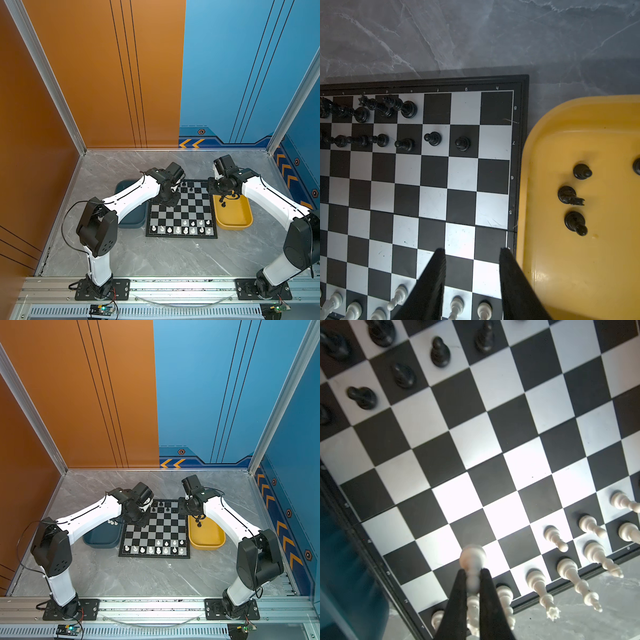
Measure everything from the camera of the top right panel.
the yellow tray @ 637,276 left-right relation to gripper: right
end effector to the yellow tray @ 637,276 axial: 4.7 centimeters
